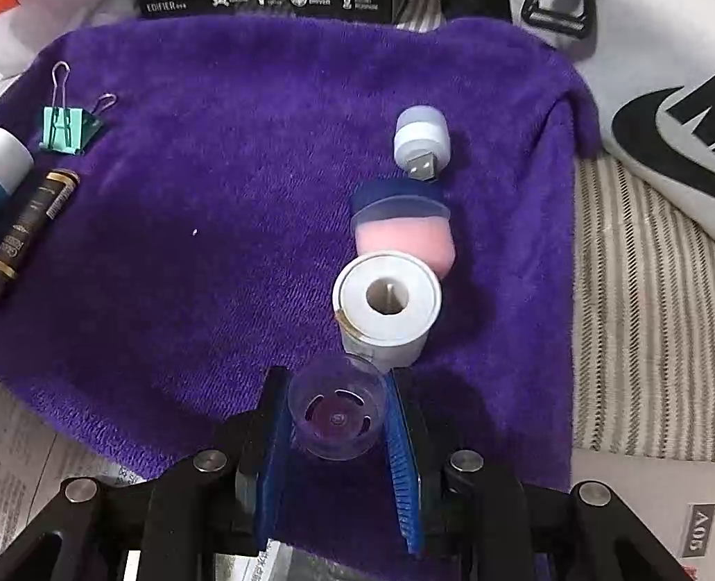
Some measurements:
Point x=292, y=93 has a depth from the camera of 0.203 m.
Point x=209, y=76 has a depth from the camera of 0.212 m.
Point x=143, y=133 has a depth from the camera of 0.200 m.
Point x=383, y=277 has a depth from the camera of 0.122 m.
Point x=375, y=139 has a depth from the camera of 0.187 m.
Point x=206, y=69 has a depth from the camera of 0.212 m.
